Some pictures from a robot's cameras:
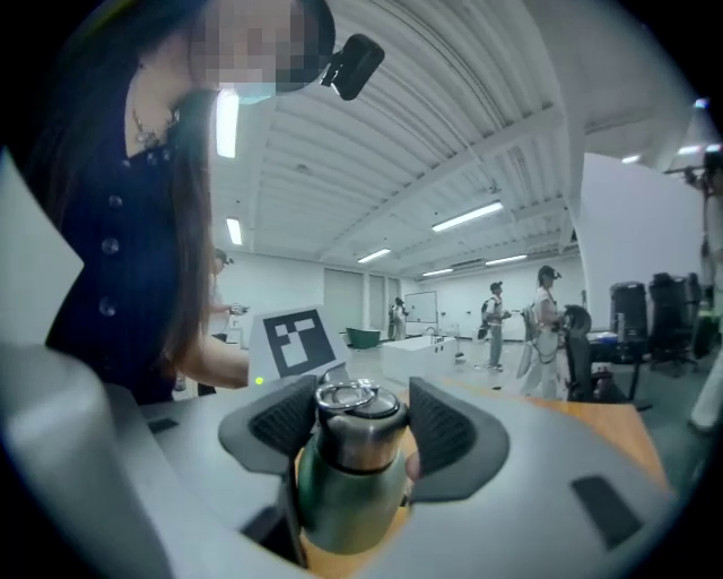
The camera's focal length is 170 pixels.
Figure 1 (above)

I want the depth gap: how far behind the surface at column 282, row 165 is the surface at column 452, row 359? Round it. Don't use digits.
five feet

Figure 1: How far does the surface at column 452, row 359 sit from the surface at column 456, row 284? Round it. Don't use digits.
eight feet

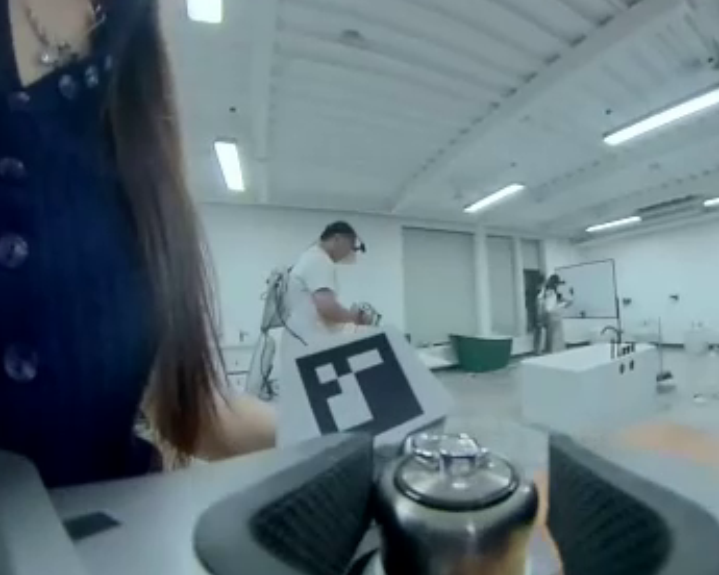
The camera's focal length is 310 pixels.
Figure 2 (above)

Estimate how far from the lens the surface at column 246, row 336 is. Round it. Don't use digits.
fourteen feet

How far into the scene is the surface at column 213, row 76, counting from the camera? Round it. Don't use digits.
seven feet

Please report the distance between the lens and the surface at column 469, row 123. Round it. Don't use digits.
nine feet

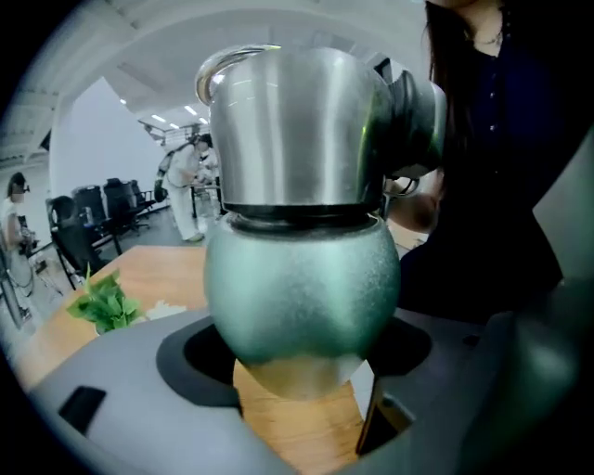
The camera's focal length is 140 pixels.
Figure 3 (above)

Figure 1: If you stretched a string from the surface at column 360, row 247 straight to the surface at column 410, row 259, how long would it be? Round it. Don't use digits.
five feet

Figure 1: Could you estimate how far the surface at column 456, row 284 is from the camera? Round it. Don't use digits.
fifteen feet

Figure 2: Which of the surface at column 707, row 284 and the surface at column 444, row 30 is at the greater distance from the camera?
the surface at column 707, row 284

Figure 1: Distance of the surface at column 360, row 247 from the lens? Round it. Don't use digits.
fourteen feet

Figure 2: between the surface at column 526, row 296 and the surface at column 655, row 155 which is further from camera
the surface at column 526, row 296

